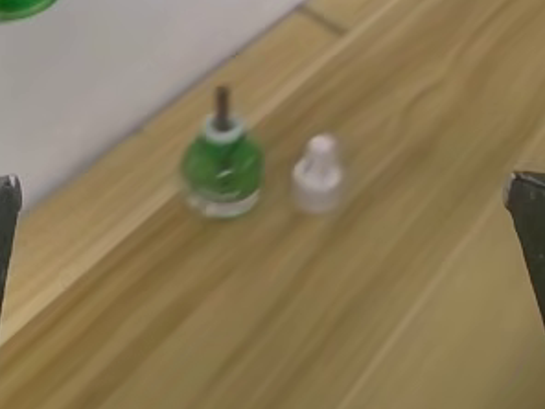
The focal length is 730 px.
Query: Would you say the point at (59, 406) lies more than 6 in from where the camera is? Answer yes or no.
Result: yes
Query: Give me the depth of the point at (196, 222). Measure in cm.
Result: 39.5 cm
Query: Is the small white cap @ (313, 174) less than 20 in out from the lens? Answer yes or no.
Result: yes
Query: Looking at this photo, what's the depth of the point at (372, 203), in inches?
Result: 16.0 in
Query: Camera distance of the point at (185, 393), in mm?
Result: 329 mm
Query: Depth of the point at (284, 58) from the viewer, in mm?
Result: 494 mm
